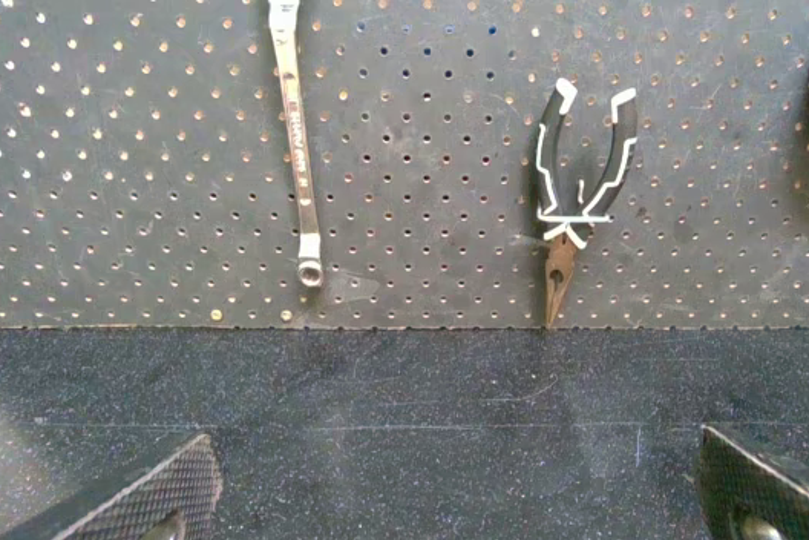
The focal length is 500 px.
the pegboard at (772, 230) side relative to gripper (left/right):
Right.
the pegboard at (772, 230) offset from the gripper tips along pointing direction:
28cm.
